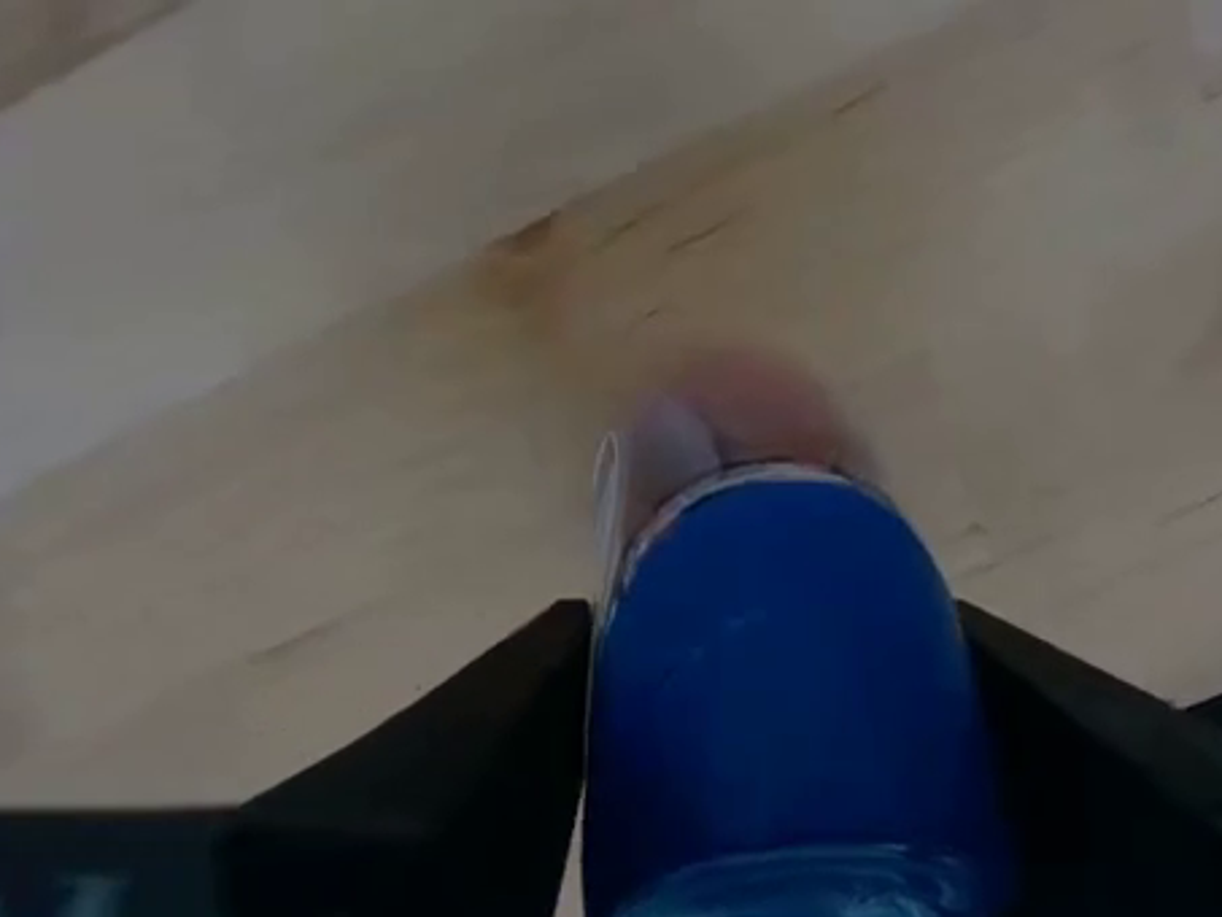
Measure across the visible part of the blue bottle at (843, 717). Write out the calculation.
Real size ≈ 3.7 cm
Edge pixels: (589, 717), (983, 717)
Size in the image = 983 - 589 = 394 px
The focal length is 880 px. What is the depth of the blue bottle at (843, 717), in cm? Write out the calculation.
Distance = focal length · real size / size in the image = 880 · 3.7 / 394 = 8.3 cm
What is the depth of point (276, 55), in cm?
12.5
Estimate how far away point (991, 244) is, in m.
0.144
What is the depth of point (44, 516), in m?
0.156
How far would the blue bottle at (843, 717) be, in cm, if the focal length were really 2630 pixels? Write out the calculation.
Distance = focal length · real size / size in the image = 2630 · 3.7 / 394 = 24.7 cm
